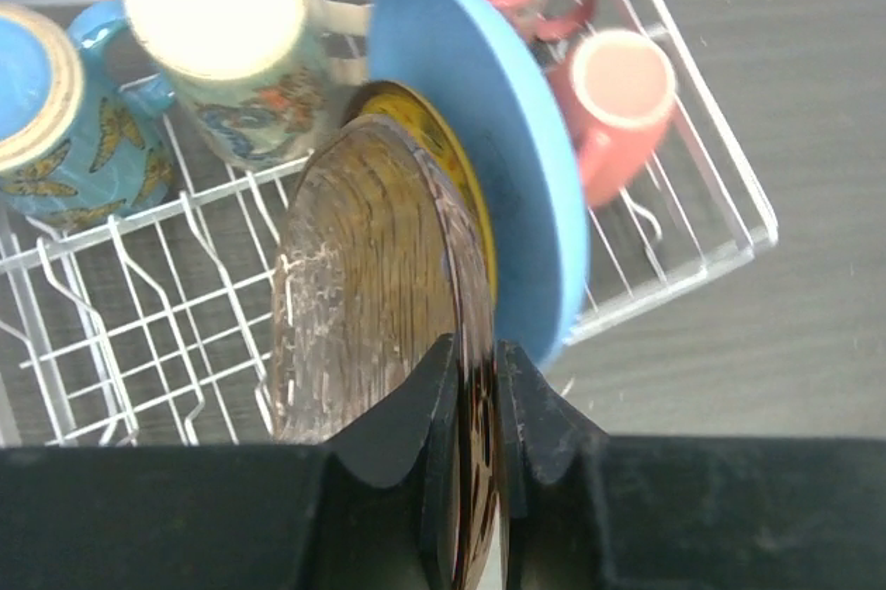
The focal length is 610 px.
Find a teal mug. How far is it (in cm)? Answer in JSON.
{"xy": [16, 117], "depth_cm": 26.3}
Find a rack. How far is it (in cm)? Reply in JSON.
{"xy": [99, 330], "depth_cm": 34.8}
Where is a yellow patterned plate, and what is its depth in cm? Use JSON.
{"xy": [388, 99], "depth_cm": 30.0}
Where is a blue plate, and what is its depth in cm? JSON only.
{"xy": [447, 47], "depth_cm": 28.1}
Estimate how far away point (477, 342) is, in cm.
13.4
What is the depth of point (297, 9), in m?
0.26
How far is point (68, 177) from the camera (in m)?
0.29
